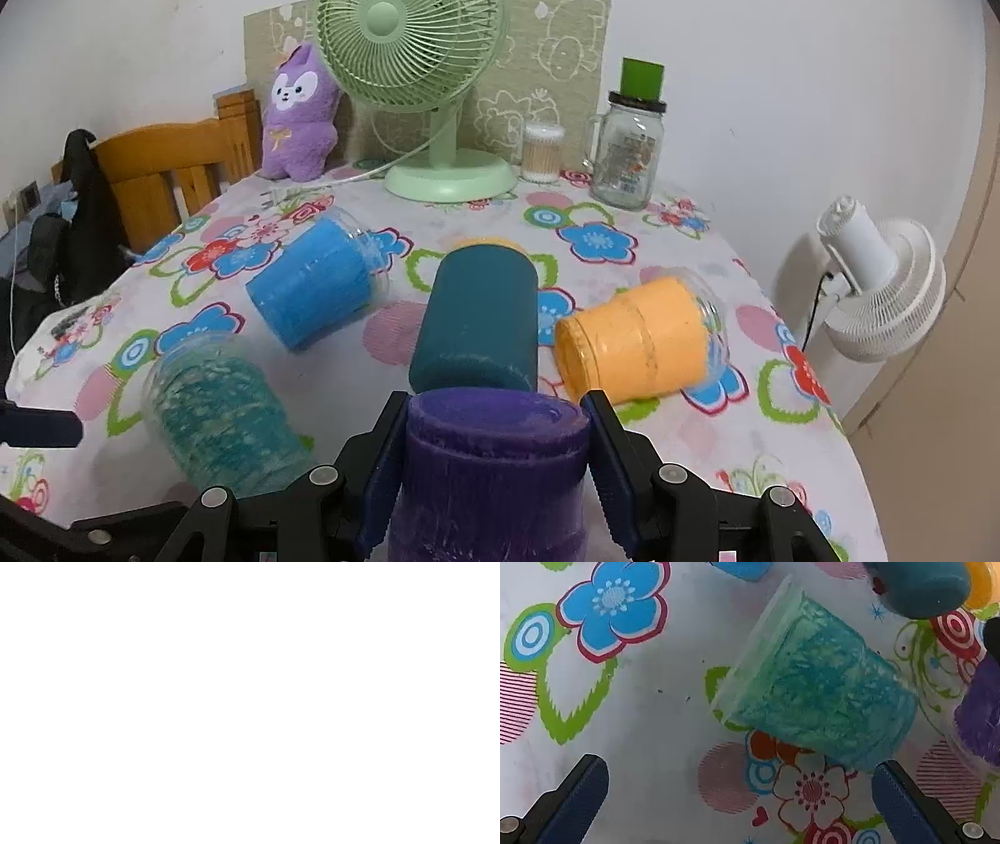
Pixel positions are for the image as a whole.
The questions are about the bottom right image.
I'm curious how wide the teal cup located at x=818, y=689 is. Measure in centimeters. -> about 5.6 cm
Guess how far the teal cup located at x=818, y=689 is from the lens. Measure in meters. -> about 0.118 m
